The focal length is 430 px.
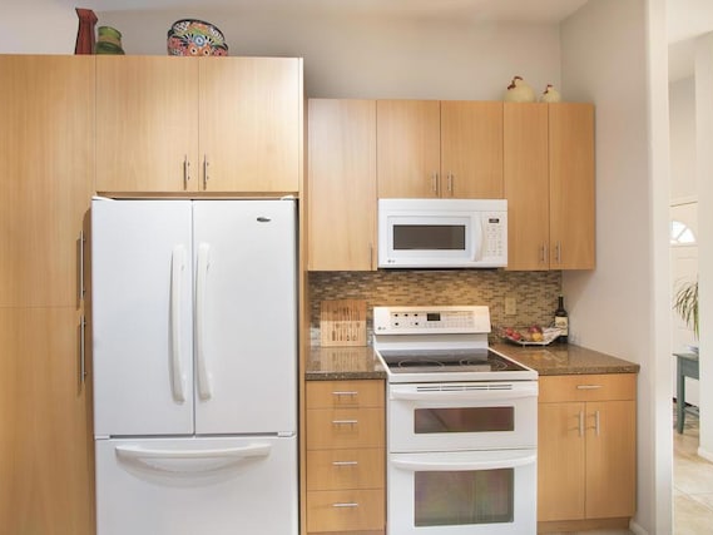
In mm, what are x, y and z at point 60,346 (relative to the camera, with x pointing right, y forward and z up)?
(-1357, 1946, -362)

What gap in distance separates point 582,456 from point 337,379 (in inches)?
49.6

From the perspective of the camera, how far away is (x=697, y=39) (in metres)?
3.00

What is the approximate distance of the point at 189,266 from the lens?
187 centimetres

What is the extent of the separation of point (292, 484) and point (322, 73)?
2290mm

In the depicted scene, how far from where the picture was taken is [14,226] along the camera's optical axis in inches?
76.1

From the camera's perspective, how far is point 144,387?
1869 mm

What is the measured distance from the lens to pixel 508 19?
271 centimetres

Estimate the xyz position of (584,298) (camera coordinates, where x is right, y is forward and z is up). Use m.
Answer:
(1.35, 2.58, -0.19)

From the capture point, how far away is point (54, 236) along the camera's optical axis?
1951 millimetres

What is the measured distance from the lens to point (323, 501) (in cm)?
201

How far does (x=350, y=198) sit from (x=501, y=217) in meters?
0.83

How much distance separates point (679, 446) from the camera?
126 inches

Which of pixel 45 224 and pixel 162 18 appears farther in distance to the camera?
pixel 162 18

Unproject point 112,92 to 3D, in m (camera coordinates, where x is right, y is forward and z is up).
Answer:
(-1.12, 1.95, 0.80)

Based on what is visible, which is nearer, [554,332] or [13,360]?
[13,360]

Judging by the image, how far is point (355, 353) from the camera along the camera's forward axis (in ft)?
7.91

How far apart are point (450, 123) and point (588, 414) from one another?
1.65 meters

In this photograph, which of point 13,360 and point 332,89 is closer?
point 13,360

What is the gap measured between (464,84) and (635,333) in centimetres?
174

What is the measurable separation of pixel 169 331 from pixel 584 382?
1.97 metres
